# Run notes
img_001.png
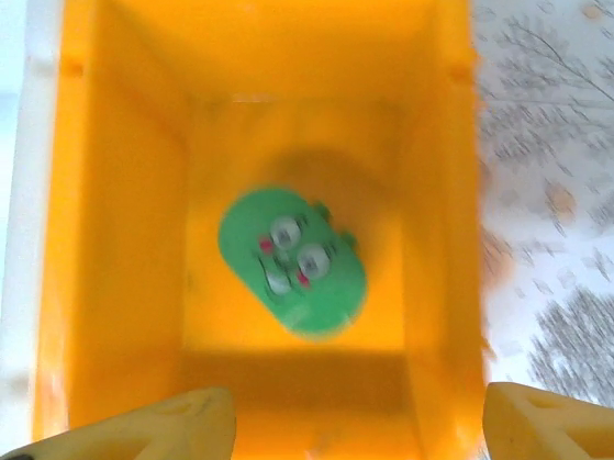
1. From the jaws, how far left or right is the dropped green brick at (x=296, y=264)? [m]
Left by 0.022 metres.
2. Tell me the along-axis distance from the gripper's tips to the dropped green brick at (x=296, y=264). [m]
0.070 metres.
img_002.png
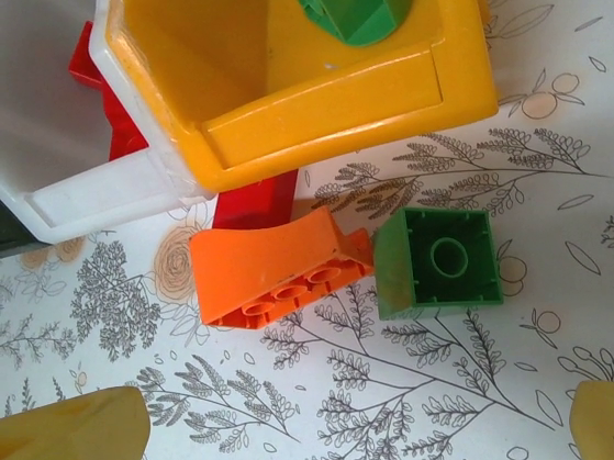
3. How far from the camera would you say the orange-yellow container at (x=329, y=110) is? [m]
0.147 metres.
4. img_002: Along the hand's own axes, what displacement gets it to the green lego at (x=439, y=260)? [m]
Right by 0.027 metres, up by 0.007 metres, forward by 0.054 metres.
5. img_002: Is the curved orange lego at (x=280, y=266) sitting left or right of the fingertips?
Left.
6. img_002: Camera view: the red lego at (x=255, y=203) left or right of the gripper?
Left.
